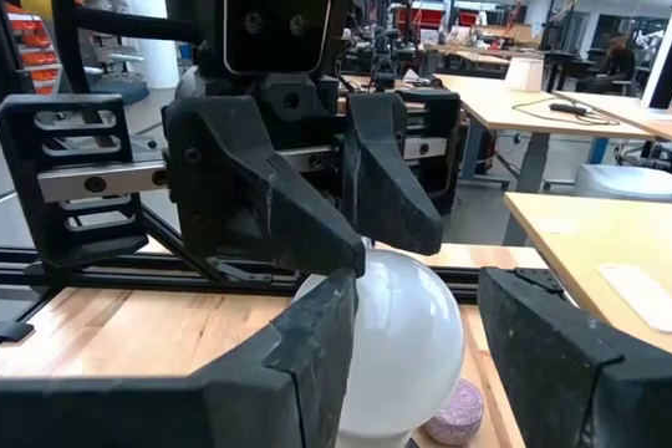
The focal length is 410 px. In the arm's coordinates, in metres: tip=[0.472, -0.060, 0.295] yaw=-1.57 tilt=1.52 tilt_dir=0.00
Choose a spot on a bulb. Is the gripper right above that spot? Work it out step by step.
Bulb: at (400, 336)
Where the gripper would land: (413, 333)
Gap right in the image ≈ -0.003 m
Gap up in the image ≈ 0.000 m
Image right, in the arm's axes = (cos(yaw), sin(yaw)) = (cos(-1.57), sin(-1.57)) = (0.001, -1.000)
Image up, in the arm's axes = (-sin(yaw), cos(yaw)) = (1.000, 0.001)
Move = gap right * image right + gap up * image up = -0.003 * (0.001, -1.000) + 0.000 * (1.000, 0.001) = (0.000, 0.003) m
Target = tip + move = (0.472, -0.060) + (0.000, 0.003) = (0.472, -0.057) m
Distance to move = sqrt(0.000^2 + 0.003^2) = 0.003 m
Lined up (within 0.02 m)? 0.003 < 0.02, so yes
